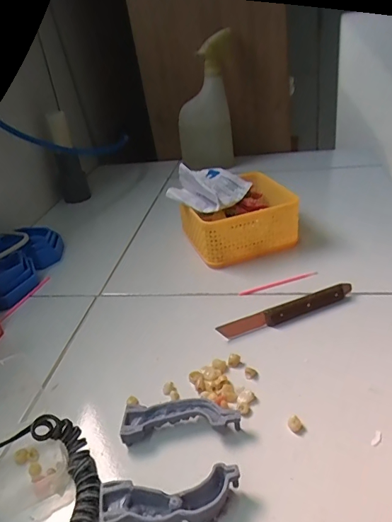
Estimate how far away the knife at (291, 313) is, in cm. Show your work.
Opposite edges: (221, 335), (351, 289)
Real size across the view ≈ 14.1 cm
Apparent size = √((351 − 221)² + (335 − 289)²) = 138 px
Focal length ≈ 420 px
Depth = focal length × real size / apparent size = 420 × 14.1 / 138 = 42.9 cm
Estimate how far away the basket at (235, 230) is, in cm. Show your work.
Opposite edges: (187, 237), (299, 200)
Real size across the view ≈ 15.9 cm
Apparent size = √((299 − 187)² + (237 − 200)²) = 118 px
Depth = focal length × real size / apparent size = 420 × 15.9 / 118 = 56.6 cm
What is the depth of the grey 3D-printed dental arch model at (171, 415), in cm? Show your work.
Opposite edges: (120, 429), (240, 412)
Real size across the view ≈ 9.2 cm
Apparent size = √((240 − 120)² + (429 − 412)²) = 121 px
Depth = focal length × real size / apparent size = 420 × 9.2 / 121 = 31.9 cm
